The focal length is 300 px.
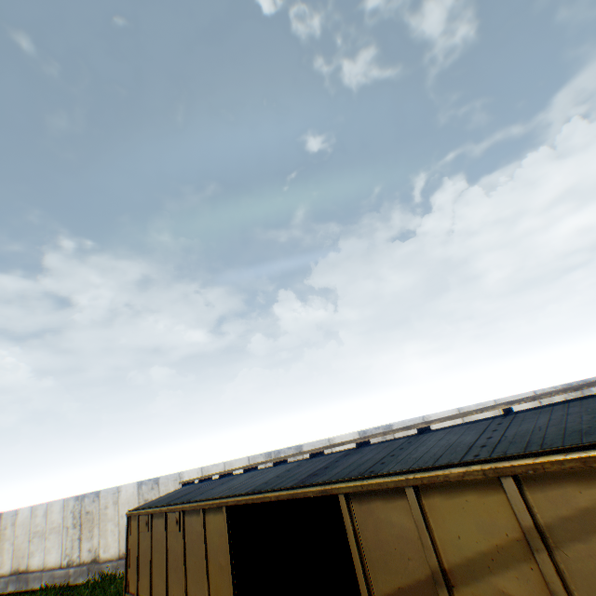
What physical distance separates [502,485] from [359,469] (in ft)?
5.10

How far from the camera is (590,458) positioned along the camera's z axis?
1986 millimetres

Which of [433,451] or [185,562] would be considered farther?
[185,562]

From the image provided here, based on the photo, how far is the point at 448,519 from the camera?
2.59 meters

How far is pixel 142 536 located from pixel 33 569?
14.7 metres

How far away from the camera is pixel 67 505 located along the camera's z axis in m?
15.3

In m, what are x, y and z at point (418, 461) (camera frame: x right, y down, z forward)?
(1.22, 1.66, 3.02)

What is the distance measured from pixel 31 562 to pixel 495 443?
76.1ft

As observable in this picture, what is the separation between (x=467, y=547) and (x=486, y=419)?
1677 millimetres

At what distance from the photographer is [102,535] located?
46.5ft

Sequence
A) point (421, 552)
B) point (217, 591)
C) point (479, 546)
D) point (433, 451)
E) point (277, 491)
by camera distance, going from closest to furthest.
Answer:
1. point (479, 546)
2. point (421, 552)
3. point (433, 451)
4. point (277, 491)
5. point (217, 591)

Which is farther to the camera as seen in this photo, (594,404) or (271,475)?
(271,475)

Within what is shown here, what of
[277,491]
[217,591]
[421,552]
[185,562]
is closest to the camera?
[421,552]

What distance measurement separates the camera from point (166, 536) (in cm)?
619

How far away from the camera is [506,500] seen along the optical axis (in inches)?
91.7

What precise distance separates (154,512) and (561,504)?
25.1 feet

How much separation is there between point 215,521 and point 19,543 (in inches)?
764

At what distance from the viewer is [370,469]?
336 centimetres

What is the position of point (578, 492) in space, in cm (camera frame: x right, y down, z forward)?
(193, 134, 205)

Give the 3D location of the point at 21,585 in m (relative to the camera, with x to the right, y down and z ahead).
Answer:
(-13.84, 14.40, 14.94)

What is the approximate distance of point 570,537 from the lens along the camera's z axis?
6.72 feet

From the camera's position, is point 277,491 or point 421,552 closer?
point 421,552

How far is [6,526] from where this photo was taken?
16.4 meters
